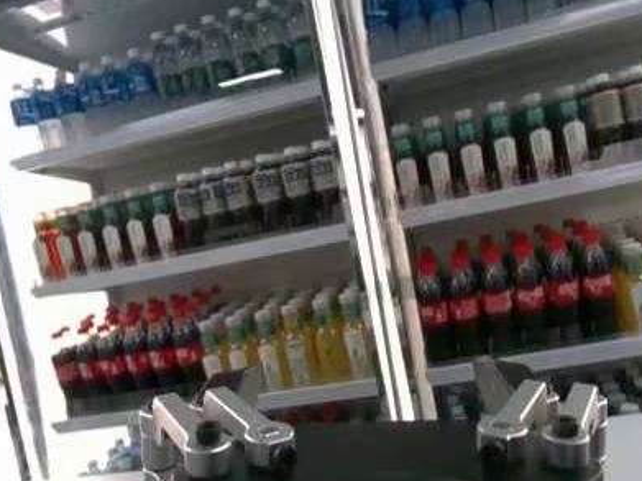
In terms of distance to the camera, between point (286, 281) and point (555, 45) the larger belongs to point (286, 281).
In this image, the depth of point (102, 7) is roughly five feet.
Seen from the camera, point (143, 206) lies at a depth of five feet.
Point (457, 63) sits four feet from the camera.
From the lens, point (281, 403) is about four feet away.
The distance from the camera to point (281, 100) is four feet.
